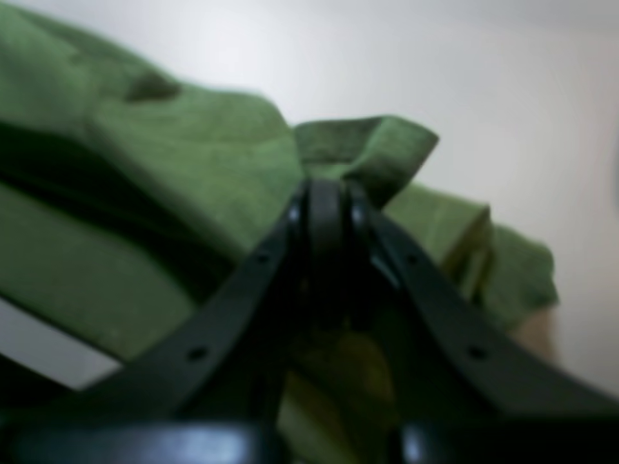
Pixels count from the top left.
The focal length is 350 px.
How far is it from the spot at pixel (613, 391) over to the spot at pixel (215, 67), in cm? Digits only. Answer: 31.5
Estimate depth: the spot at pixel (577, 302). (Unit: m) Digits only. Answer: 0.202
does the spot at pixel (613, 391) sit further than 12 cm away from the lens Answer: Yes
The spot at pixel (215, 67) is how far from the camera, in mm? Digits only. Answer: 232
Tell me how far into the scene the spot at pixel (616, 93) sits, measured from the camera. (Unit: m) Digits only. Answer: 0.230
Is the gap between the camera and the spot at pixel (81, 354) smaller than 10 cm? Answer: No
